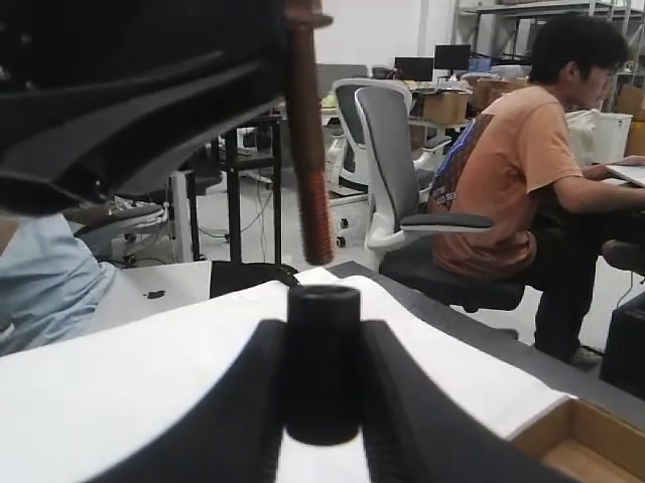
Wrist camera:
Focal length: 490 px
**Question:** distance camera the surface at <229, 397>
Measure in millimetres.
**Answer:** The depth is 82mm.

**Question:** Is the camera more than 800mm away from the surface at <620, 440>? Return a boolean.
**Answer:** false

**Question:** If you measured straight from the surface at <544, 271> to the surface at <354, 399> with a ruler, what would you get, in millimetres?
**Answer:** Estimated: 1561mm.

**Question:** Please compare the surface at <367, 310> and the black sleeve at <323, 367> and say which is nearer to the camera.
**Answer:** The black sleeve at <323, 367>.

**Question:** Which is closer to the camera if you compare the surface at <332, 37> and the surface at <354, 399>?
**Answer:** The surface at <354, 399>, it seems.

